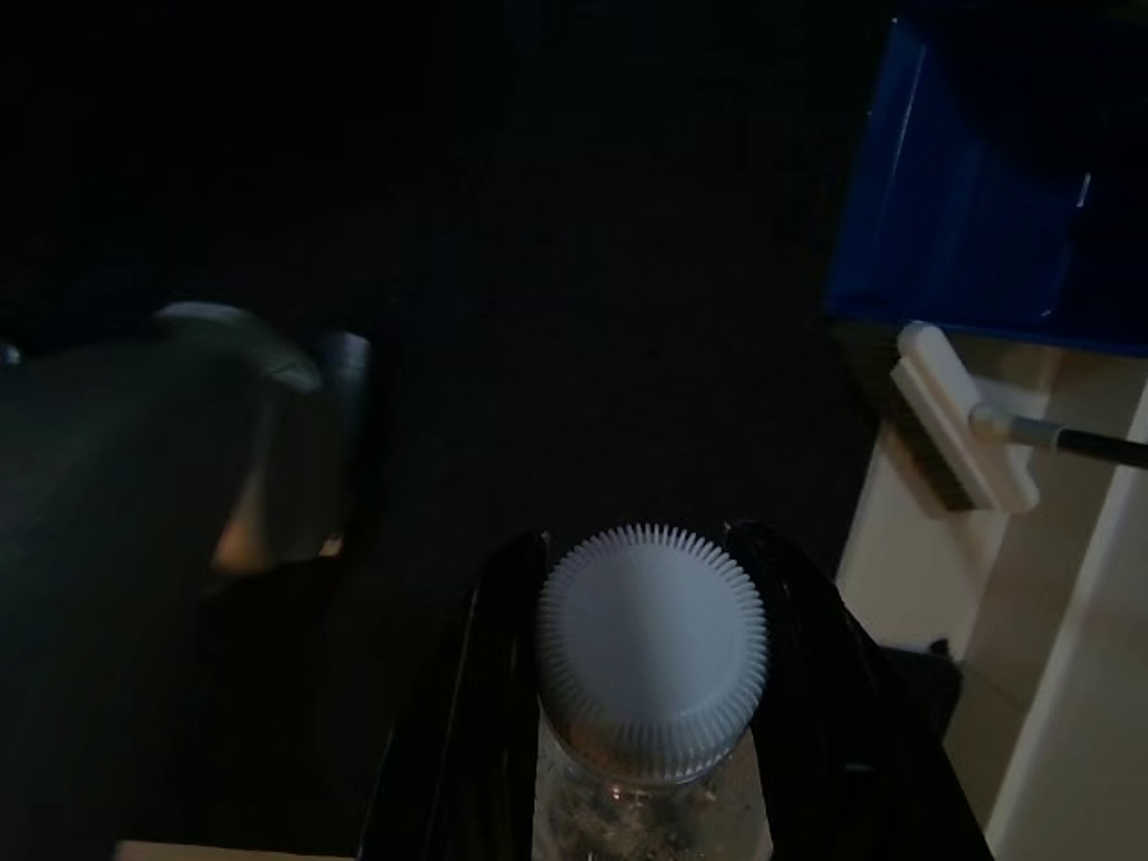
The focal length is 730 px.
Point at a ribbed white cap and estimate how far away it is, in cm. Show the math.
Pixel: (653, 655)
Edge pixels: (651, 526), (651, 781)
Size in pixels = 781 - 526 = 255 px
True size ≈ 2.7 cm
Depth = focal length · true size / size in pixels = 730 · 2.7 / 255 = 7.7 cm
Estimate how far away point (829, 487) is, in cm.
65.0
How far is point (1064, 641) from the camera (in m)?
0.571
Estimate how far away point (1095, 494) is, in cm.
56.1
